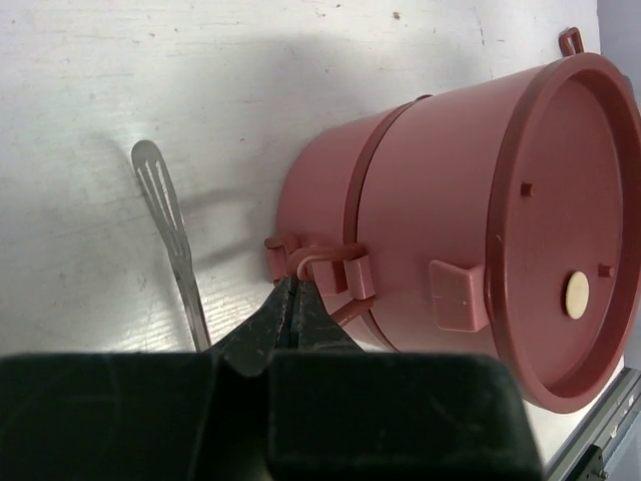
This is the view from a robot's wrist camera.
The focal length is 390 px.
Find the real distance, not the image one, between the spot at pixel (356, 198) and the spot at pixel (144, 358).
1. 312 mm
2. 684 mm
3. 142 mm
3
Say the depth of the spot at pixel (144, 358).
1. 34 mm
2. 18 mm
1
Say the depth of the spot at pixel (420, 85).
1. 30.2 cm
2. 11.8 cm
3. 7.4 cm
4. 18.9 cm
1
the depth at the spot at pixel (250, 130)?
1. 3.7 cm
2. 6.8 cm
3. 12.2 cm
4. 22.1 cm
4
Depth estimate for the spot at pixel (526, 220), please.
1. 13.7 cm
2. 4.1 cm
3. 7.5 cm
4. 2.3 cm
1
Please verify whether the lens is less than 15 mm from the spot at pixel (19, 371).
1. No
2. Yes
1
